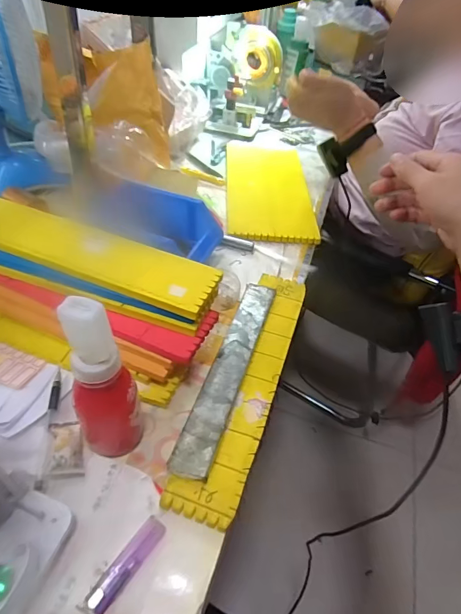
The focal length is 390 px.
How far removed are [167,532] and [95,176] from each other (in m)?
0.51

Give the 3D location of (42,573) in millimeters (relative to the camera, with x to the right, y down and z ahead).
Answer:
(-152, 216, 315)

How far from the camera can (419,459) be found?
1066 millimetres

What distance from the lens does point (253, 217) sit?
703 millimetres

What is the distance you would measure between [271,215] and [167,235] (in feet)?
0.66

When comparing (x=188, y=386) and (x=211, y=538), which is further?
(x=188, y=386)

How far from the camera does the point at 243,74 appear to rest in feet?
3.25

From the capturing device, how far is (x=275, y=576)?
1.03 metres

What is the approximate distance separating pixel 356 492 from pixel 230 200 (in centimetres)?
89.3

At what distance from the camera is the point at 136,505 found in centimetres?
36.5

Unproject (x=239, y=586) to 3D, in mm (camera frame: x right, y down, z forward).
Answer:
(23, 740, 1031)

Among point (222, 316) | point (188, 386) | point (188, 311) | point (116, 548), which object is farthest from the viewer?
point (222, 316)

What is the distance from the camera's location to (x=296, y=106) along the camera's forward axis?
0.67 meters

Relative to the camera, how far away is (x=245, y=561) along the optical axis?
3.493 ft

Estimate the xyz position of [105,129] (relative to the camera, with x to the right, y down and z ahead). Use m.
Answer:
(-0.209, -0.297, 0.651)

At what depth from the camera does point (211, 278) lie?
1.505 feet

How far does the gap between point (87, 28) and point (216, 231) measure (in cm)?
51.9

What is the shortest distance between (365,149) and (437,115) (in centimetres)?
15.4

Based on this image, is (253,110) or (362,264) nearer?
(362,264)

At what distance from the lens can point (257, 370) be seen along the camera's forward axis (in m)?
0.47

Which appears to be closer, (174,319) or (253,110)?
(174,319)

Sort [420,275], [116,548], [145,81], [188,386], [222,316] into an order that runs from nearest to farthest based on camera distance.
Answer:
[116,548] < [188,386] < [222,316] < [145,81] < [420,275]

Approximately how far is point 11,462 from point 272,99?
1.07m
